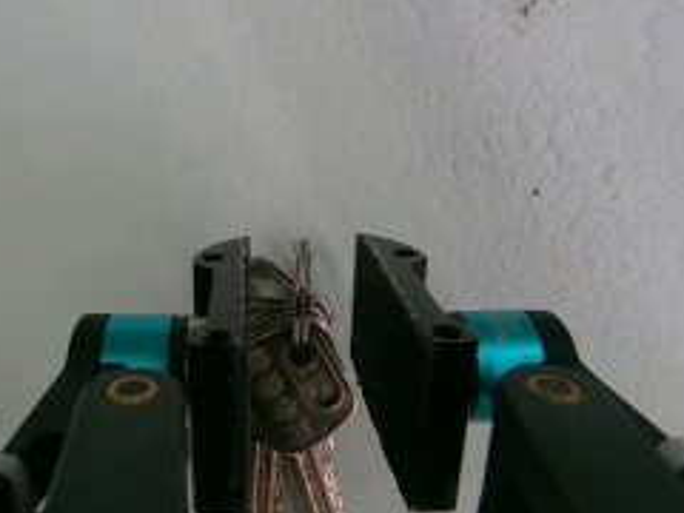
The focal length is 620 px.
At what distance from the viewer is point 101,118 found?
127 millimetres

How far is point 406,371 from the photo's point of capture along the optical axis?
0.278 feet

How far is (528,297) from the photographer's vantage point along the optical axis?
0.139 metres

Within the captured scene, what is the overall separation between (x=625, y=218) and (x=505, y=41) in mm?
45

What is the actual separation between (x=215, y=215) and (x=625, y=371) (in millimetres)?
94

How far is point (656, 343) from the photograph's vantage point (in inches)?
5.64

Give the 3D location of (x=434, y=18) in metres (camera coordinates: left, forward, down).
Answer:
(-0.019, 0.136, -0.050)

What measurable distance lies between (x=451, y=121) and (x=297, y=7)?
0.133 ft

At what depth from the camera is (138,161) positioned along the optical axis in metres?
0.128

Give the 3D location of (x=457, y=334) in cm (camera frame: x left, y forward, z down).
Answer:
(-1.4, 8.0, 1.0)

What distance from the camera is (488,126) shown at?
5.43 inches

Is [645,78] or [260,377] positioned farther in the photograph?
[645,78]

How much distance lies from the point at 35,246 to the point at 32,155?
0.020 m

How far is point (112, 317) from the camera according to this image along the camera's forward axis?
8.3 centimetres

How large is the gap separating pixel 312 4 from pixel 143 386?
0.095 m

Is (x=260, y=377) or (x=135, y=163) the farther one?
(x=135, y=163)

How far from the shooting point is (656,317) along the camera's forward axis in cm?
14.3

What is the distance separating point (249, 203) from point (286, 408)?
0.052 meters

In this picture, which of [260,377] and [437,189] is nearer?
[260,377]

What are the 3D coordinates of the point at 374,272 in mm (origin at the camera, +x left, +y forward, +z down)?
(-5, 98, 2)

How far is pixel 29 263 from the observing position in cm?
12.5
